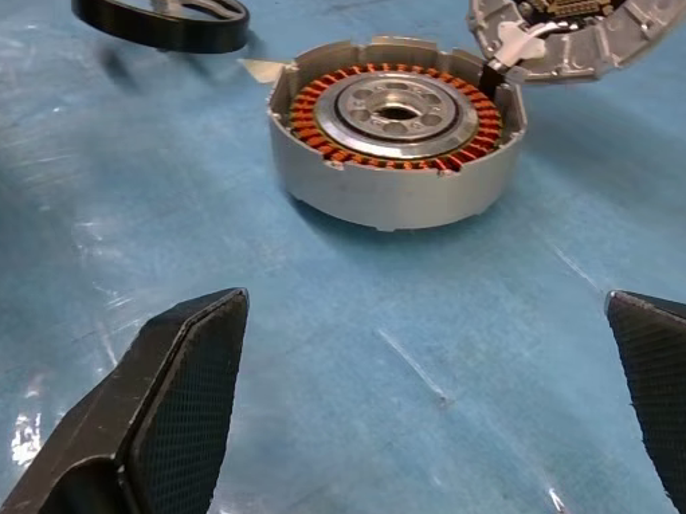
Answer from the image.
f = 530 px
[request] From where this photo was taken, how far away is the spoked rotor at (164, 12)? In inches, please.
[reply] 10.1 inches
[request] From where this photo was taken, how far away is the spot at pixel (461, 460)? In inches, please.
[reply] 5.4 inches
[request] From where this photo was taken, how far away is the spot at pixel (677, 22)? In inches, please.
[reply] 6.4 inches
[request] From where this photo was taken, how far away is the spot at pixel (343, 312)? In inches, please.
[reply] 6.7 inches
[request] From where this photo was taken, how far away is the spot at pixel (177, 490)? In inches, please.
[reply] 2.7 inches
